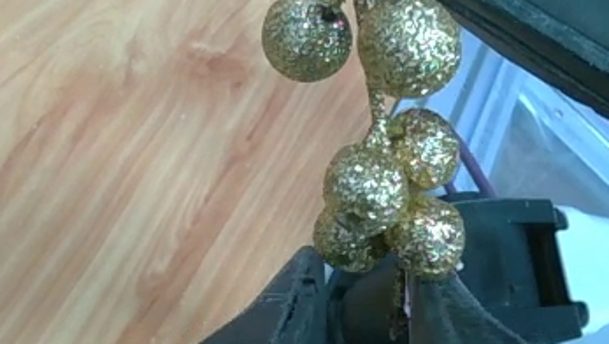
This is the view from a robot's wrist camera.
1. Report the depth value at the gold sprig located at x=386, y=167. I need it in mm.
117
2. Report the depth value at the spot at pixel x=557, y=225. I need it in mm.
349
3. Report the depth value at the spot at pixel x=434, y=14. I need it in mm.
108
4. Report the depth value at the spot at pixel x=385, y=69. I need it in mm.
110
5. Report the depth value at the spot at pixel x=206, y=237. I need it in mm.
422
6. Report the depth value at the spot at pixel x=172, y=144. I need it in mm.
432
